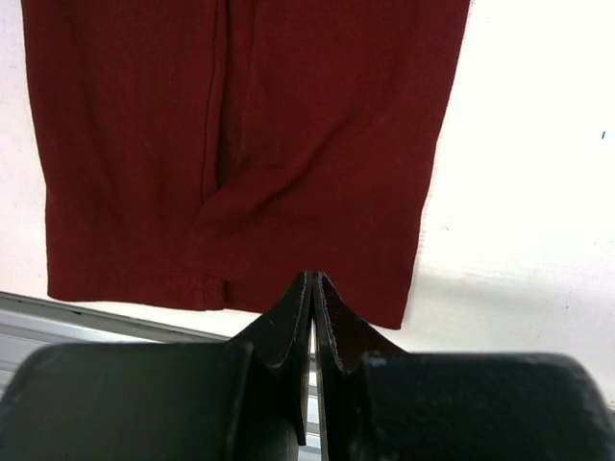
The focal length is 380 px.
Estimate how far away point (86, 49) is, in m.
0.207
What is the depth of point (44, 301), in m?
0.258
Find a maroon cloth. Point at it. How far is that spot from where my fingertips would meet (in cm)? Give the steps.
Where the fingertips would meet: pixel (311, 282), depth ≈ 14.9 cm
Maroon cloth: pixel (233, 146), depth ≈ 21.3 cm
Ahead = object depth − fingertip depth = 21.3 − 14.9 = 6.4 cm
Right of the fingertips ≈ -4.5 cm
Down from the fingertips ≈ -6.9 cm
Total distance = √(ahead² + right² + down²) = √(6.4² + (-4.5)² + (-6.9)²) = 10.4 cm
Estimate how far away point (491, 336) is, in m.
0.235
